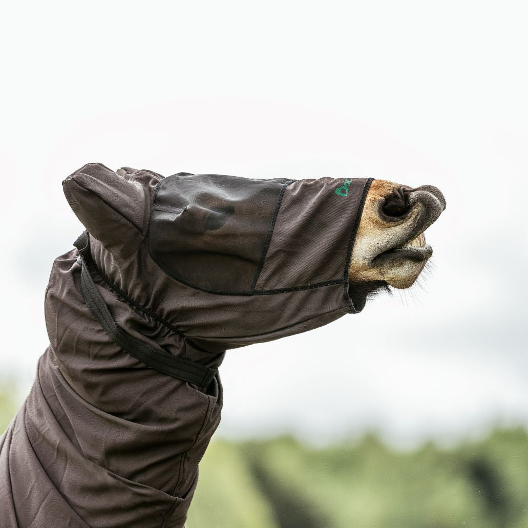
Question: Measured side to side, is the brown fly hood larger than 0.74 meters?
Answer: No.

Question: Do you know how wide the mesh eye panel is?
Answer: 0.21 meters.

Question: How far apart are the brown fly hood at column 224, row 249 and the black strap at column 132, row 342 in real space, point to point?
Answer: 0.23 meters.

Question: Depth of the mesh eye panel from the viewer?
Answer: 2.25 meters.

Question: What's the camera depth reading for the black strap?
Answer: 2.29 meters.

